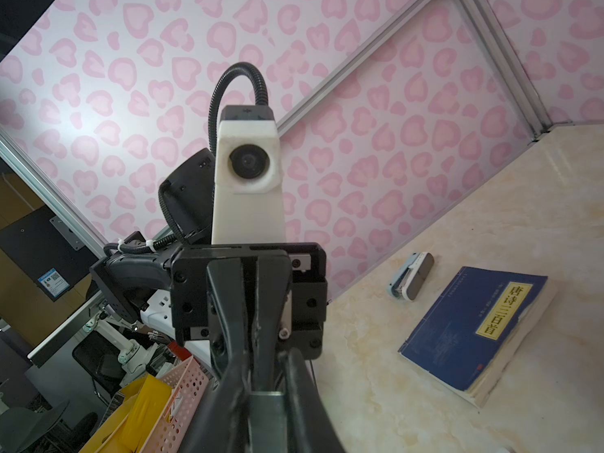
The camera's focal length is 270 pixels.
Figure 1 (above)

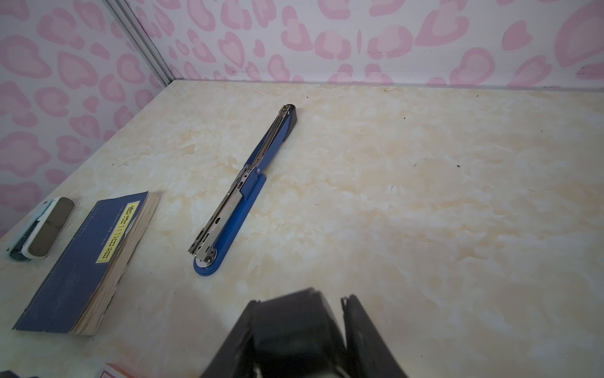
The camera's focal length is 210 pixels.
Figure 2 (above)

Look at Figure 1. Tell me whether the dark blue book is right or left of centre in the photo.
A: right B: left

A

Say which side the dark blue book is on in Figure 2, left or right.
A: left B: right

A

